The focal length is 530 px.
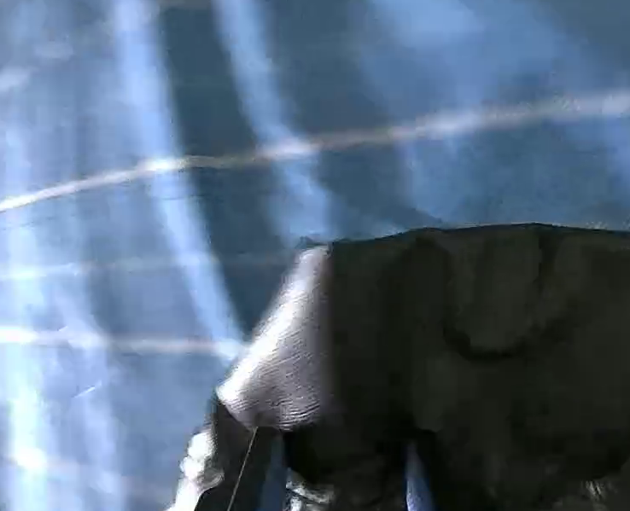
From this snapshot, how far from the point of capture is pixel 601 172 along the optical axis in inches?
5.02

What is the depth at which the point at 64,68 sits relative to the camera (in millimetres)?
212

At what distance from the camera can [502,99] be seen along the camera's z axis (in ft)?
0.453

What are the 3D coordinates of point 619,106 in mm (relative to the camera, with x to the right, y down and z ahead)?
(83, -44, 124)

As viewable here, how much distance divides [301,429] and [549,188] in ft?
0.300

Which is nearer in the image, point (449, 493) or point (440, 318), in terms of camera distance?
point (449, 493)

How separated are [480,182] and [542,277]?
0.036 meters

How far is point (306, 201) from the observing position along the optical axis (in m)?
0.166

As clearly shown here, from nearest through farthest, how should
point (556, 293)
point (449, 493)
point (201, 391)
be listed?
point (449, 493) < point (556, 293) < point (201, 391)

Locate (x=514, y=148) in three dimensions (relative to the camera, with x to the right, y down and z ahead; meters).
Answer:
(0.055, -0.031, 0.138)

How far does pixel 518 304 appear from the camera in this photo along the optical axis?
0.392ft

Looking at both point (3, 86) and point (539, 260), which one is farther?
point (3, 86)

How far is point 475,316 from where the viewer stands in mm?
120

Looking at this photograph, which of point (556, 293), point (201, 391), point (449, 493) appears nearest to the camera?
point (449, 493)

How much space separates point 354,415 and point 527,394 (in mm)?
45

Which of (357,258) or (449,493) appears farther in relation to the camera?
(357,258)

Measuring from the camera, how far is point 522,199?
137mm

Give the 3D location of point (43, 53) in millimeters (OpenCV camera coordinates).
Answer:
(-132, -101, 218)

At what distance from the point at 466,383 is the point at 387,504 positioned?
0.118ft

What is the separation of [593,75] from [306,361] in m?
0.110

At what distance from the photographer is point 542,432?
0.123 metres

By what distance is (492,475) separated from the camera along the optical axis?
0.123 metres

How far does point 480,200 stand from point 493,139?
18 mm
